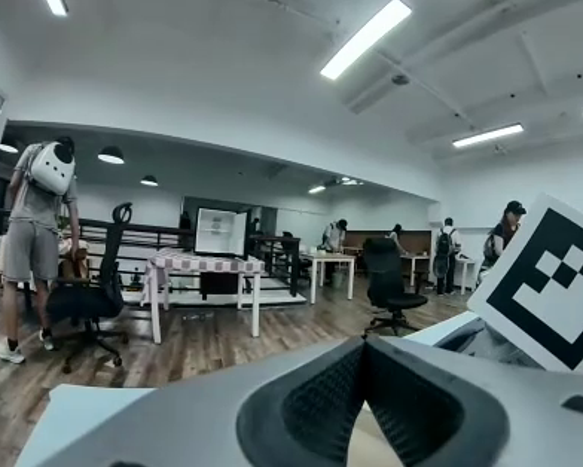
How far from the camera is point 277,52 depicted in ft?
9.33

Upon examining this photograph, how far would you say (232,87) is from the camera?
2949 millimetres

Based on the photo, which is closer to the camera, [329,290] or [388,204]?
[329,290]

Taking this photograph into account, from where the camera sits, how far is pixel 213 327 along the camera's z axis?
7.514ft

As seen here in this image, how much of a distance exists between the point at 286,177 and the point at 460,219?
4512 millimetres

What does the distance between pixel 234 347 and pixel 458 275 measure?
14.945ft

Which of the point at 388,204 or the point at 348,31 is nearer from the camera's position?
the point at 348,31

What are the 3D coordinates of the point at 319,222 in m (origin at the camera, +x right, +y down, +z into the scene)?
(0.714, -0.296, 5.946)

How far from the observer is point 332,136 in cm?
352.3

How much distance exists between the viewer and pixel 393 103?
3.25 m

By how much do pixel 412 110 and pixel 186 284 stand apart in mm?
4733

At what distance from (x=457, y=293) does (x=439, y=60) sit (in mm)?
4253

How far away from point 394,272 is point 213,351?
1934 mm

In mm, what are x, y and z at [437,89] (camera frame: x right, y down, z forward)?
(2115, -2273, 2593)

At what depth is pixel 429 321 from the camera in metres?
2.38

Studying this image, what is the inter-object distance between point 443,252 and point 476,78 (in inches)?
127.49

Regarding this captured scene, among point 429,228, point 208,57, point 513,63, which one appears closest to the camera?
point 513,63

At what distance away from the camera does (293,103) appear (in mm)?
3259

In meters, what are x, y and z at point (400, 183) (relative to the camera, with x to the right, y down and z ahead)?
(2.157, -1.025, 4.081)

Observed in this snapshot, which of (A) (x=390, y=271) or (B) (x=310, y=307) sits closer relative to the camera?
(A) (x=390, y=271)

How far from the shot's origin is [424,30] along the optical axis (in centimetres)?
177.7

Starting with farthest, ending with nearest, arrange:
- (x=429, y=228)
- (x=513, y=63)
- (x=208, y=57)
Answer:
(x=429, y=228), (x=208, y=57), (x=513, y=63)

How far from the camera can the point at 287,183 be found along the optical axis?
232.89 inches
